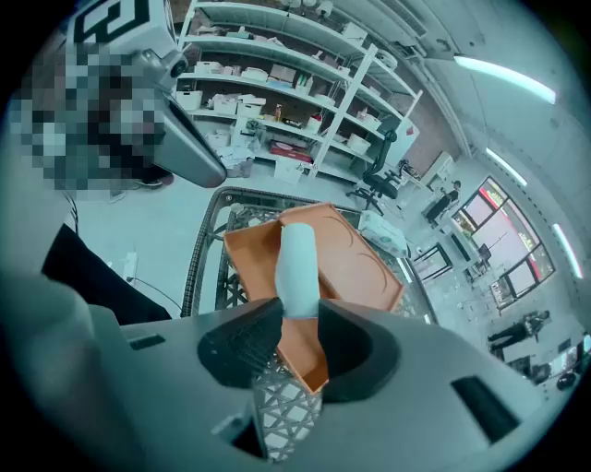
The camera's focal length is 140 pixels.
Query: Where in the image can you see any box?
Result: (355,264)
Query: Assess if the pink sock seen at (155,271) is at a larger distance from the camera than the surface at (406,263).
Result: I can't spot any pink sock.
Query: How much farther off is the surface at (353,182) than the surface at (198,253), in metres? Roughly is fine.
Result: Roughly 2.4 meters farther from the camera.
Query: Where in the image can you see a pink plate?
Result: There isn't a pink plate in this view.
